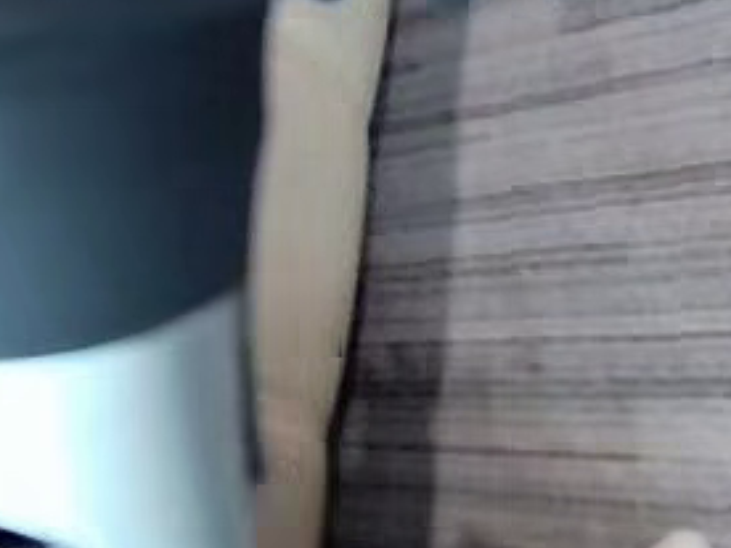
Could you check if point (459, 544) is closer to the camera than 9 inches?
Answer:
nope
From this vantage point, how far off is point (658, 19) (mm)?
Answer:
It's roughly 541 millimetres from the lens.
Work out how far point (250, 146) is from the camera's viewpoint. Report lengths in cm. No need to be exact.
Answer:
Around 6 centimetres.
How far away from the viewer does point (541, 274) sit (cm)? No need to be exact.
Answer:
Around 52 centimetres.
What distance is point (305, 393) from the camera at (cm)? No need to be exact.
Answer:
It's roughly 46 centimetres from the lens.
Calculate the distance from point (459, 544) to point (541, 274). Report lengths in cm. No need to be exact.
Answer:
The distance is about 17 centimetres.
